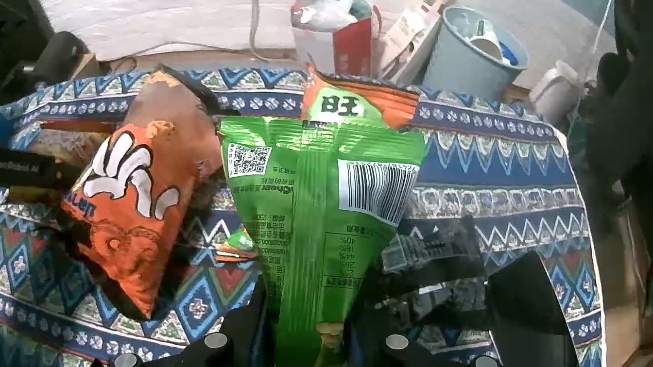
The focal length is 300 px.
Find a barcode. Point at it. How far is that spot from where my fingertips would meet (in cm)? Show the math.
Where the fingertips would meet: at (309, 294), depth ≈ 12.9 cm
Barcode: at (374, 189), depth ≈ 8.9 cm
Forward = object depth - fingertip depth = 8.9 - 12.9 = -4.0 cm
Right of the fingertips ≈ 1.9 cm
Down from the fingertips ≈ -4.3 cm
Straight-line distance = √(forward² + right² + down²) = √((-4.0)² + 1.9² + (-4.3)²) = 6.2 cm
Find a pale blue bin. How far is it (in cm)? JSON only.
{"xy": [458, 68], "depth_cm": 56.3}
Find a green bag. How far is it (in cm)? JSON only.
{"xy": [320, 193], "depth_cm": 8.9}
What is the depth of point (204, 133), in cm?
17.0
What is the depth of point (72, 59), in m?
0.641
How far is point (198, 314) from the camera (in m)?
0.187
